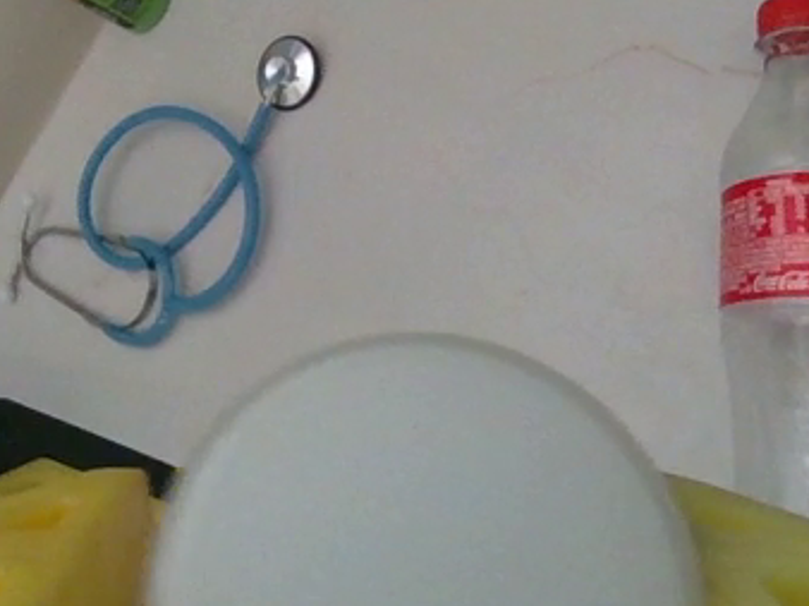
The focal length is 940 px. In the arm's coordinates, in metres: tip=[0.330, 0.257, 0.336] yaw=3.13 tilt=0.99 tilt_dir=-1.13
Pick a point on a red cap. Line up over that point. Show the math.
Red cap: pixel (805, 5)
Spot straight below the gripper: (379, 516)
Gap right in the image ≈ 0.021 m
Gap up in the image ≈ 0.199 m
Image right, in the arm's axes = (cos(yaw), sin(yaw)) = (cos(3.13), sin(3.13)) = (-1.000, 0.012)
Image up, in the arm's axes = (-sin(yaw), cos(yaw)) = (-0.012, -1.000)
Move = gap right × image right + gap up × image up = 0.021 × (-1.000, 0.012) + 0.199 × (-0.012, -1.000) = (-0.023, -0.199) m
Target = tip + move = (0.330, 0.257) + (-0.023, -0.199) = (0.307, 0.058) m
Distance to move = √((-0.023)² + (-0.199)²) = 0.200 m
Lined up to begin with (within 0.02 m)? 0.200 ≥ 0.02, so no
